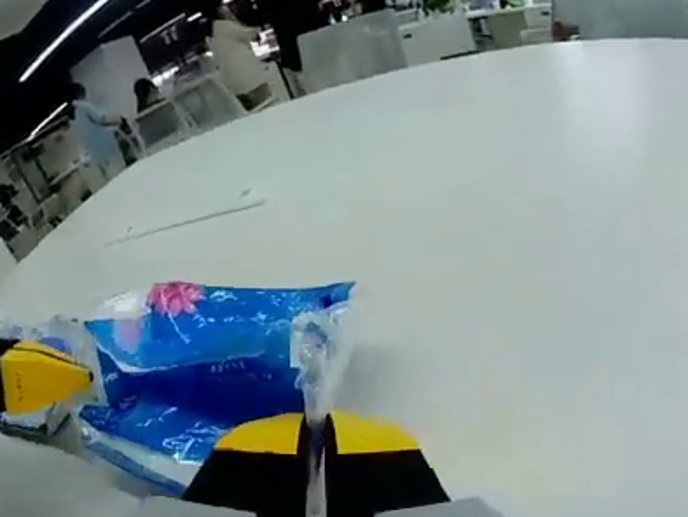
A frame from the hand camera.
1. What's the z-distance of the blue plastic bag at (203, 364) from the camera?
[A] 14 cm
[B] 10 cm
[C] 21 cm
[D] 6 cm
[A] 14 cm
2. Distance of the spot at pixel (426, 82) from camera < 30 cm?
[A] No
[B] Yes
[A] No
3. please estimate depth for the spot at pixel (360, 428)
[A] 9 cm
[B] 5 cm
[A] 9 cm
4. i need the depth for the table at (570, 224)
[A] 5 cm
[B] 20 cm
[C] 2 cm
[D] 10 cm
[B] 20 cm
